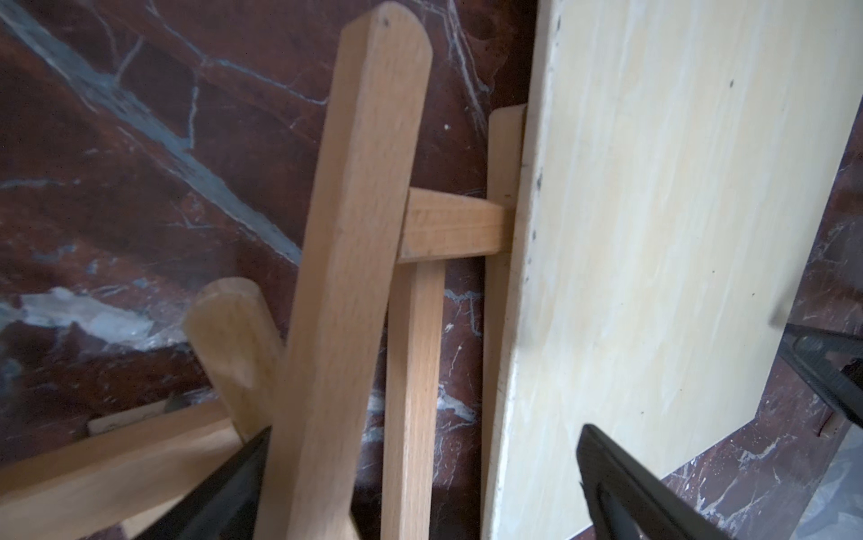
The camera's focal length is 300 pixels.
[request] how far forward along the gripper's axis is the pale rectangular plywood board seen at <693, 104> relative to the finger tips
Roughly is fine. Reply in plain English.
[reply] 78 mm ahead.
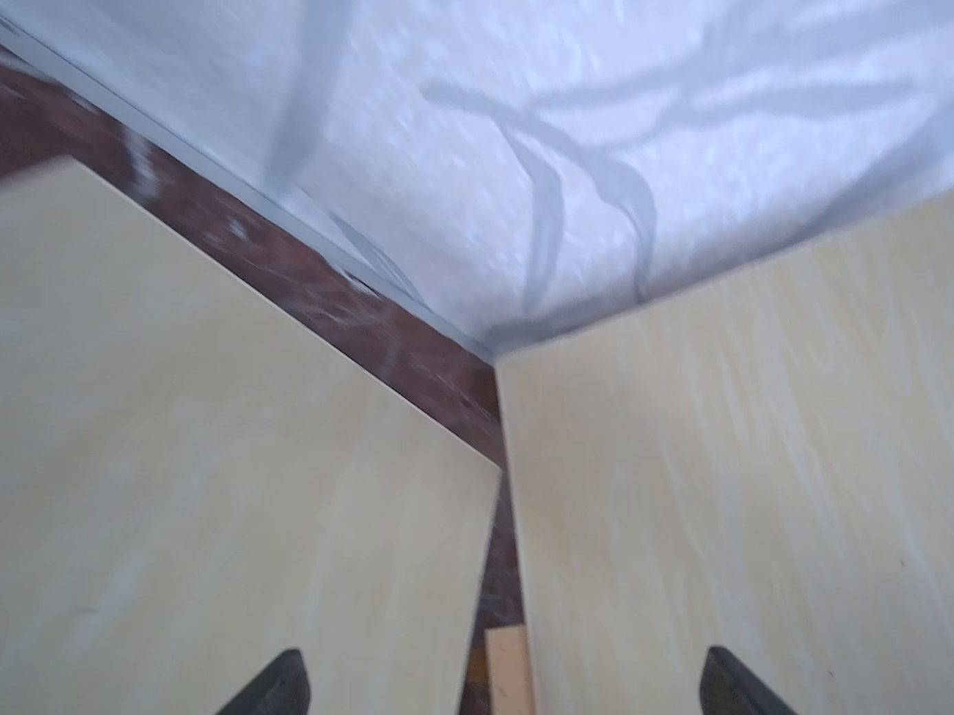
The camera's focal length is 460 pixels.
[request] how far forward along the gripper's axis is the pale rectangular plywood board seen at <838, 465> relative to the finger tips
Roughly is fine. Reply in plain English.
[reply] 129 mm ahead.
